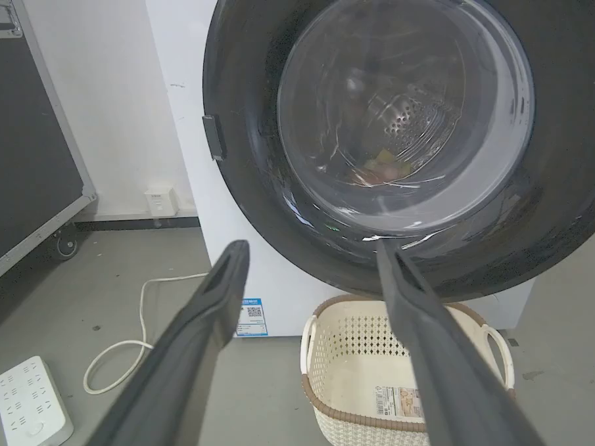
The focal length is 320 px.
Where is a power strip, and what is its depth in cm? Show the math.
Location: (37, 424)
Endpoints: (3, 426), (61, 400)
Apparent size = sqrt((61 - 3)^2 + (426 - 400)^2) = 64 px
Actual size: about 10.8 cm
Distance = focal length * actual size / apparent size = 320 * 10.8 / 64 = 54.0 cm
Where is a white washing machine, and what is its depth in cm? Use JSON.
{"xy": [428, 123], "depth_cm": 49.5}
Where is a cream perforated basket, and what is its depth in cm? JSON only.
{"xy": [359, 379], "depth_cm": 63.1}
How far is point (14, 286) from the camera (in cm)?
98.1
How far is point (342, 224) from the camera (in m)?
0.526
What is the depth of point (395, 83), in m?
0.468
